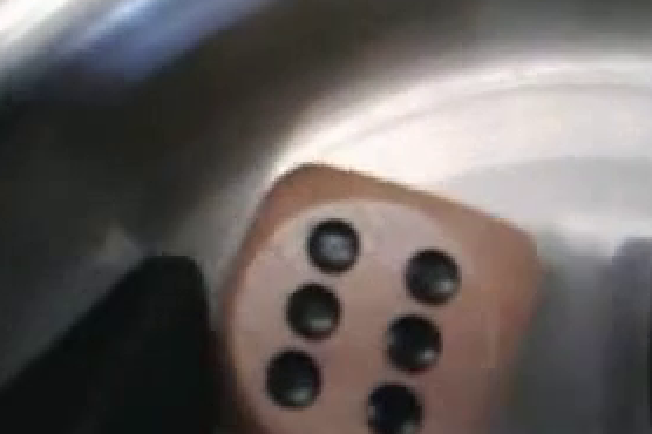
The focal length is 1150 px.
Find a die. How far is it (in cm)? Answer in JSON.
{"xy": [376, 338], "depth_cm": 11.1}
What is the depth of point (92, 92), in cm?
11.7
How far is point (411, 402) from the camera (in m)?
0.11
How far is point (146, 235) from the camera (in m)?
0.13
